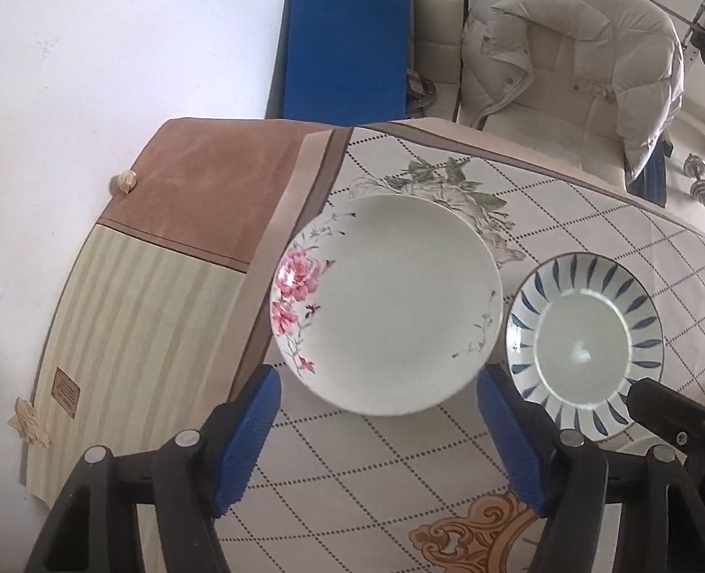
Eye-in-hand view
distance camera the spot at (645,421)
3.7 inches
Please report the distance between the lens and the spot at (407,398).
11.3 inches
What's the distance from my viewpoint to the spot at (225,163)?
16.7 inches
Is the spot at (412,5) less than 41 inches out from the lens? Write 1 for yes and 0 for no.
1
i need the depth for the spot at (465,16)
25.0 inches
